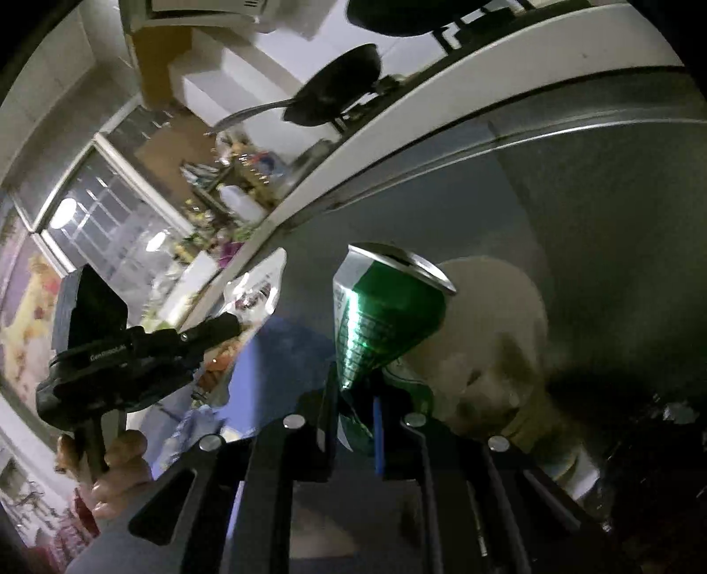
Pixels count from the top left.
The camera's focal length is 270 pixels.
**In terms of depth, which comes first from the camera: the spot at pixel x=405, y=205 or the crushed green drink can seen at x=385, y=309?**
the crushed green drink can seen at x=385, y=309

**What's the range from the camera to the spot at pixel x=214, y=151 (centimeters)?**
104.1 centimeters

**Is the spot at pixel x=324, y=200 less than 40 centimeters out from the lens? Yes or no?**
no

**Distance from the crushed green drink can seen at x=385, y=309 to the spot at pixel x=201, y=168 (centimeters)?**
127.2 centimeters

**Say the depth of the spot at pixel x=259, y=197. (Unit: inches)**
42.4 inches

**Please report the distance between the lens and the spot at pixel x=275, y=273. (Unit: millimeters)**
180 millimeters

